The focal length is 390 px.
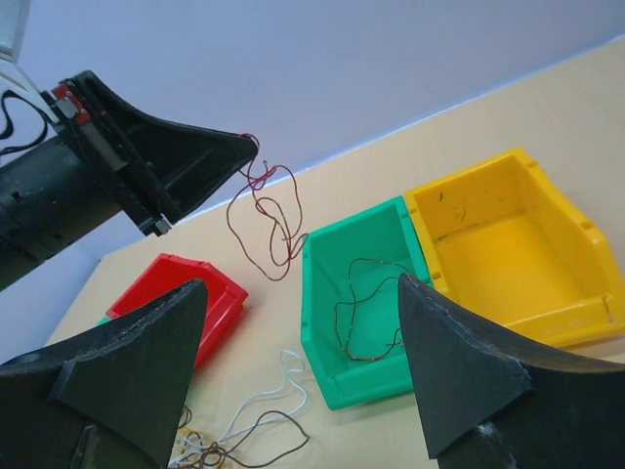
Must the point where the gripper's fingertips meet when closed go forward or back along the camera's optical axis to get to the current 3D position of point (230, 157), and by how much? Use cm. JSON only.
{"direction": "forward", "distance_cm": 12.7}

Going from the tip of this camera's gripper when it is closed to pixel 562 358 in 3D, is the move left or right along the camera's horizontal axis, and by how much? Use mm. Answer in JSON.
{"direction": "right", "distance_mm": 52}

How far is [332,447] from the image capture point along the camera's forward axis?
0.338 m

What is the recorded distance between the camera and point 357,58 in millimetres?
591

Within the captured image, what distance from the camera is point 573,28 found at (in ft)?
1.780

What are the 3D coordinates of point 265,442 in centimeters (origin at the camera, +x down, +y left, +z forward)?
(19.9, 4.8, 37.3)

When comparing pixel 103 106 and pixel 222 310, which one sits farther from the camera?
pixel 222 310

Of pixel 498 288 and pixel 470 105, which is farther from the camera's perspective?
pixel 470 105

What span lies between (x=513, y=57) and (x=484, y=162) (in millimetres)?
306

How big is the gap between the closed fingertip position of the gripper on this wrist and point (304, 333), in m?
0.200

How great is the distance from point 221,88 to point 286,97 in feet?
0.359

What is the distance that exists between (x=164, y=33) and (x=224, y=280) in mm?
391

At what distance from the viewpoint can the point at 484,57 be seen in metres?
0.576

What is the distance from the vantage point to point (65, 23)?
0.579 meters

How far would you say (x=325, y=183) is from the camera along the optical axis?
2.153 ft

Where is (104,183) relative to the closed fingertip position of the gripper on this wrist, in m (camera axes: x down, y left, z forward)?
(-0.050, 0.112, 0.065)

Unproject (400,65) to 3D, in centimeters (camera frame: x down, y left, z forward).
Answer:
(-26.5, -13.4, 59.5)

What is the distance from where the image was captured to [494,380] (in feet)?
0.229

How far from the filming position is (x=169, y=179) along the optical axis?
25.2 centimetres

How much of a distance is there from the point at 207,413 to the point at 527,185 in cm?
41.1

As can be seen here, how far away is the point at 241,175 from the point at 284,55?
0.248 metres

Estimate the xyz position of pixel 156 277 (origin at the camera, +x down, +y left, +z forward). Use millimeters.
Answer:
(60, 239, 583)

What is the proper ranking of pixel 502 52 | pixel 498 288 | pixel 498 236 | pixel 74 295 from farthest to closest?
pixel 74 295 → pixel 502 52 → pixel 498 236 → pixel 498 288

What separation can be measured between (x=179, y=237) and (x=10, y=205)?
1.974 feet

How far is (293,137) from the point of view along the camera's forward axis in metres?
0.691

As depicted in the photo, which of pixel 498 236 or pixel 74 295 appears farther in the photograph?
pixel 74 295

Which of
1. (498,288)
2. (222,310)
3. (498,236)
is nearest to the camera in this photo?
(498,288)
